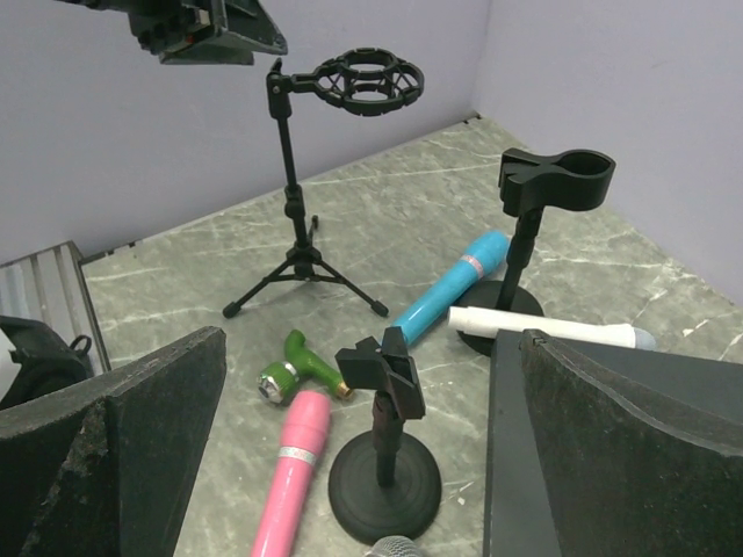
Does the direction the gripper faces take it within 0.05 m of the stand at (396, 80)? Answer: No.
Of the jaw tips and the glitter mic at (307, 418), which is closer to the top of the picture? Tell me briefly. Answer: The jaw tips are nearer the top of the picture than the glitter mic at (307, 418).
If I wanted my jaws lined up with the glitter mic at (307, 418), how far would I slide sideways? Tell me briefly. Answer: 0.076 m to the left, approximately.
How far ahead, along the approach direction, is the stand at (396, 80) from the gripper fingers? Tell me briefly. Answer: Still 0.355 m.
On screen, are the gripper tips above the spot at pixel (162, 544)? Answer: Yes.
